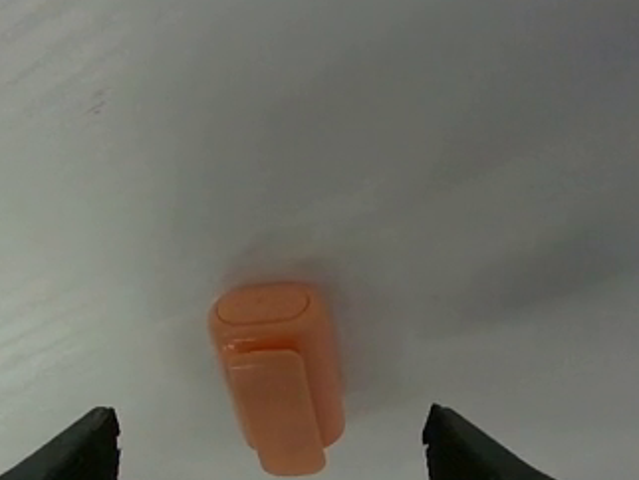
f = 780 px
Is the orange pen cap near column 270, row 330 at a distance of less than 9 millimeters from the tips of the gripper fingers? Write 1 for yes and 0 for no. 0
